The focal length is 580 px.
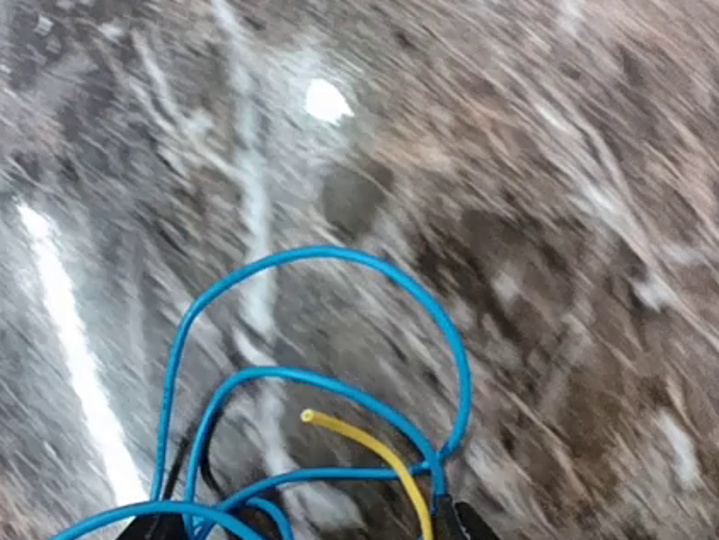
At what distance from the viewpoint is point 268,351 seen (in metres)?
0.111

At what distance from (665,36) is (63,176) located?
0.461ft

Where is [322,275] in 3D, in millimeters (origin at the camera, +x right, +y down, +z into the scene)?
(-7, 1, 112)

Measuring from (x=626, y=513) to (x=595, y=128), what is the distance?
0.244 ft

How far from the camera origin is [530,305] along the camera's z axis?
0.105m

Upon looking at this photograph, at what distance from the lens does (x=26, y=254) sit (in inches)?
4.83

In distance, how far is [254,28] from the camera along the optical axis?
0.122 metres

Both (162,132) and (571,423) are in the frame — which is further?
(162,132)

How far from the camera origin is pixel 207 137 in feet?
0.393

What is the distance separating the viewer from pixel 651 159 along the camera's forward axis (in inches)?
4.15

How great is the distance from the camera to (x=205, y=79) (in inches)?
4.81

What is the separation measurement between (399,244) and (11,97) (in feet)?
0.359

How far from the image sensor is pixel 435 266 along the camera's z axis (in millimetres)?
109

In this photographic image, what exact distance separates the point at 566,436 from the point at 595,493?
0.042 ft

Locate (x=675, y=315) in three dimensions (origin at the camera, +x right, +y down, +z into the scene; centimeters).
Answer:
(6.0, 0.9, 10.1)

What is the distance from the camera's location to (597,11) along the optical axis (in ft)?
0.365

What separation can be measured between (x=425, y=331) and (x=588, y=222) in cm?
3.7

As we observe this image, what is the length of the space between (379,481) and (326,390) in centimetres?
2.0

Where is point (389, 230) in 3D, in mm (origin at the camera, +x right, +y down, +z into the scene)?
(6, -7, 111)
